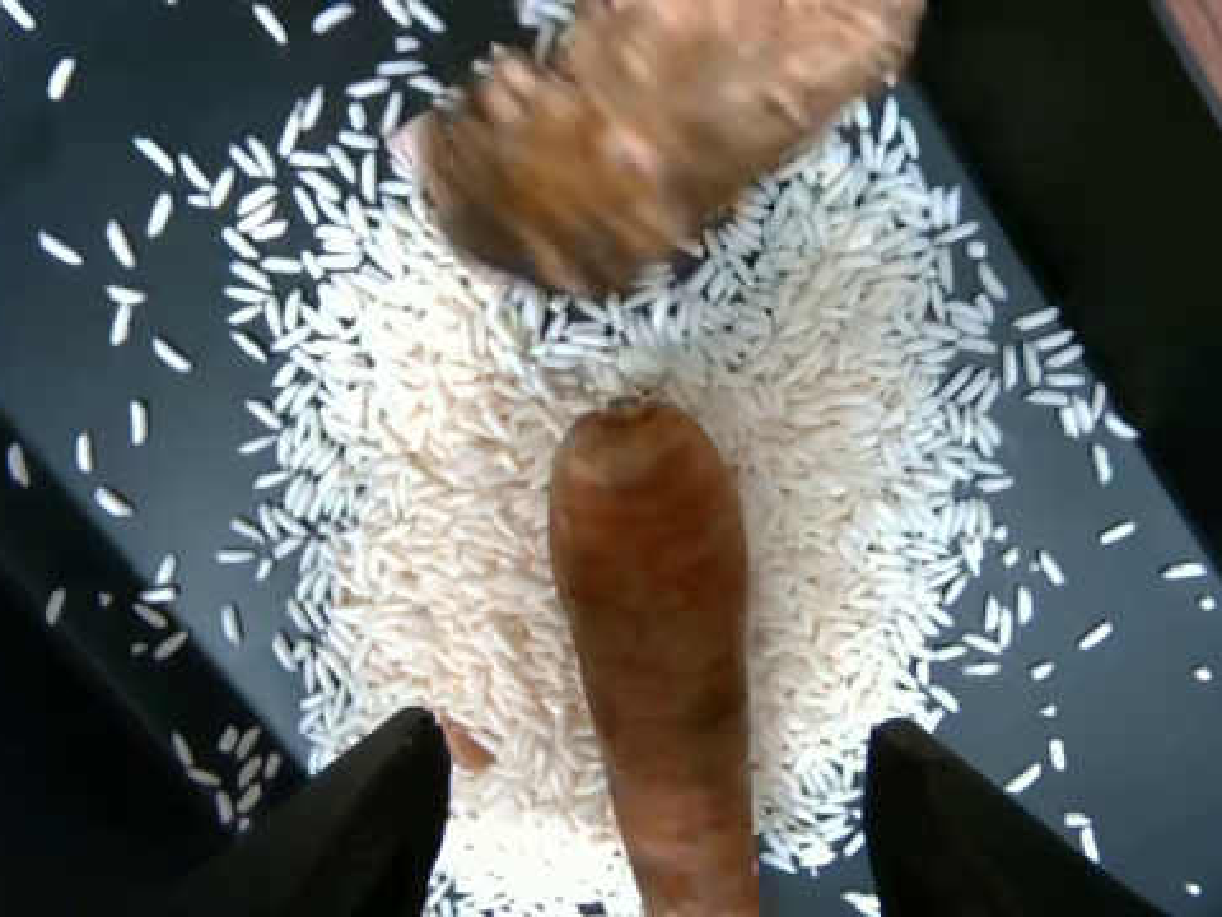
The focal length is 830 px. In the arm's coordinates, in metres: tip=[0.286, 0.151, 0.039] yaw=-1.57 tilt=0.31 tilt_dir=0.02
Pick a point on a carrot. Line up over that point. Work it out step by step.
Carrot: at (647, 538)
Spot straight below the gripper: (654, 701)
Offset right in the picture ≈ -0.001 m
Offset up in the picture ≈ 0.023 m
Picture right, in the arm's axes = (cos(yaw), sin(yaw)) = (cos(-1.57), sin(-1.57)) = (0.001, -1.000)
Picture up, in the arm's axes = (-sin(yaw), cos(yaw)) = (1.000, 0.001)
Move = offset right · picture right + offset up · picture up = -0.001 · (0.001, -1.000) + 0.023 · (1.000, 0.001) = (0.023, 0.001) m
New position = tip + move = (0.286, 0.151) + (0.023, 0.001) = (0.309, 0.152) m
Distance to move = √(0.023² + 0.001²) = 0.023 m
Lined up before moving (within 0.02 m)? 0.023 ≥ 0.02, so no
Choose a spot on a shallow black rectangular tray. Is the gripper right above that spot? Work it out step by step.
Shallow black rectangular tray: at (1134, 217)
Spot straight below the gripper: (654, 701)
Offset right in the picture ≈ 0.061 m
Offset up in the picture ≈ 0.064 m
Picture right, in the arm's axes = (cos(yaw), sin(yaw)) = (cos(-1.57), sin(-1.57)) = (0.001, -1.000)
Picture up, in the arm's axes = (-sin(yaw), cos(yaw)) = (1.000, 0.001)
Move = offset right · picture right + offset up · picture up = 0.061 · (0.001, -1.000) + 0.064 · (1.000, 0.001) = (0.064, -0.061) m
New position = tip + move = (0.286, 0.151) + (0.064, -0.061) = (0.350, 0.090) m
Distance to move = √(0.064² + (-0.061)²) = 0.088 m
Lined up (within 0.02 m)? 0.088 ≥ 0.02, so no
